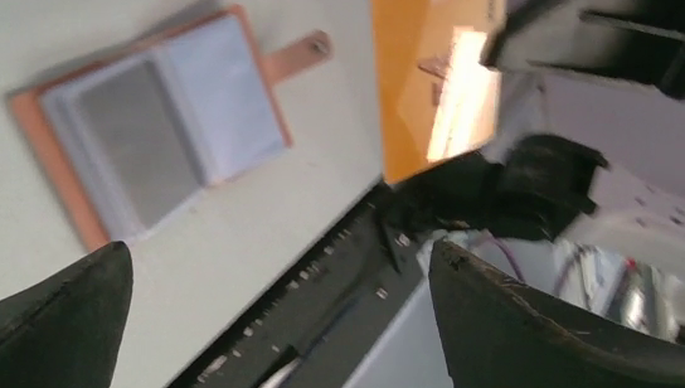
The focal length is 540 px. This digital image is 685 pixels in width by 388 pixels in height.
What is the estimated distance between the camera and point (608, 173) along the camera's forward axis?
18.69 inches

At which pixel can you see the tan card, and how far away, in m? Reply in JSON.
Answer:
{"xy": [438, 52], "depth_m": 0.194}

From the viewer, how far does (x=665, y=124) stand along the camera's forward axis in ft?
2.399

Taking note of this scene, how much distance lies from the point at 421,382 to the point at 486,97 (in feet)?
1.418

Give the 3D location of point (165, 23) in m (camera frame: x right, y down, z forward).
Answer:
(-0.111, -0.107, 0.326)

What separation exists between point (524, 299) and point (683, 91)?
175 millimetres

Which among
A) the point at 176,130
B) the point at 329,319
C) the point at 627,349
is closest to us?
the point at 627,349

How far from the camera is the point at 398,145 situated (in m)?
0.210

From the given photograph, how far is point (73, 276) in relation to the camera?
0.349ft

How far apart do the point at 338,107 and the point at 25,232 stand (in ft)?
0.869

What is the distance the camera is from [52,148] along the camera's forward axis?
0.899 feet

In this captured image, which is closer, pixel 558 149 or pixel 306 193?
pixel 306 193

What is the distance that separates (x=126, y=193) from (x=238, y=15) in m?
0.137

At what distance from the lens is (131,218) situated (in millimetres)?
296

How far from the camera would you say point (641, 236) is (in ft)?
1.483

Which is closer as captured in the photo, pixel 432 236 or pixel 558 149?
pixel 558 149

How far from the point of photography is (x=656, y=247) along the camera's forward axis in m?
0.454

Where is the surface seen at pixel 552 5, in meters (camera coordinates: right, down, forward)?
(0.075, -0.068, 0.203)
